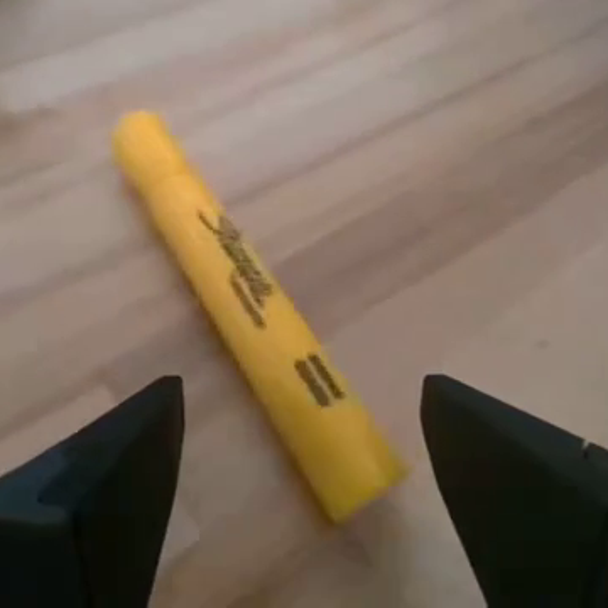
Q1. distance left right from fingers to the yellow marker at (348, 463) in millimetres? Just the number. Use signs: + is right.
A1. 8

Q2. Looking at this photo, what's the depth of the yellow marker in millimetres? Just the number.
A2. 106

